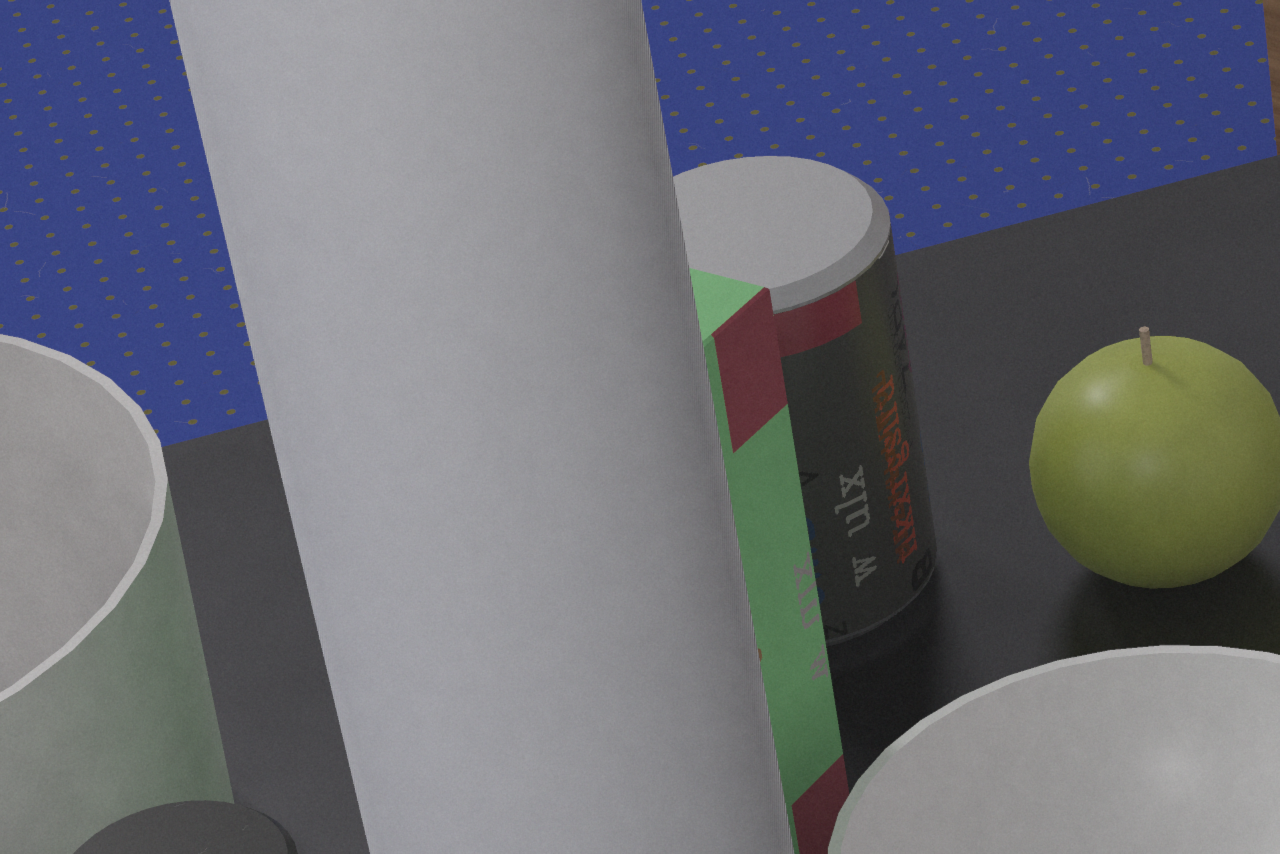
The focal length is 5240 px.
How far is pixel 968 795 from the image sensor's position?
4.090 ft

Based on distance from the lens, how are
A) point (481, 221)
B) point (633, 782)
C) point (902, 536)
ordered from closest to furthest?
point (481, 221)
point (633, 782)
point (902, 536)

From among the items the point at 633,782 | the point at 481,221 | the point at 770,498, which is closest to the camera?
the point at 481,221

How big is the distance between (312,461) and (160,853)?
0.28 meters

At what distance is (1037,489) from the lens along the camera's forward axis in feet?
4.40

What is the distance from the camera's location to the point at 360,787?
94.4 centimetres

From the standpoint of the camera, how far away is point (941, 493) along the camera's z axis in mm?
1404

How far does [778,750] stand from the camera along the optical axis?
1.24 meters

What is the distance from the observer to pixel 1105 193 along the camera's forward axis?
3287mm

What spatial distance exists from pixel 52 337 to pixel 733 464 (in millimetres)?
2174

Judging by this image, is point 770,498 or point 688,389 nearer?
point 688,389

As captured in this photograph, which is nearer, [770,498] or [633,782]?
[633,782]

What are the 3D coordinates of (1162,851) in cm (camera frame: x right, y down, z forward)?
(12.5, 10.1, 125.0)

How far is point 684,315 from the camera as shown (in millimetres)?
892

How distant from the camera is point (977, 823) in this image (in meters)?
1.25

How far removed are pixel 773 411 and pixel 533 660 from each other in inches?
12.31

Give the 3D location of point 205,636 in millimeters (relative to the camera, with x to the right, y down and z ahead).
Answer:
(-116, 56, 1399)

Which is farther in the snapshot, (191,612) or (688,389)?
(191,612)

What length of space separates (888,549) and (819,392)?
56 millimetres

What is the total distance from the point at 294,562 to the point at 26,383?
5.06 inches

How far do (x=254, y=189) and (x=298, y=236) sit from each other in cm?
1.1

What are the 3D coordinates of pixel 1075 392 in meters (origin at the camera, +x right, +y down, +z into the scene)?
(0.111, -0.009, 1.333)

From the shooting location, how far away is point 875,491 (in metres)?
1.33
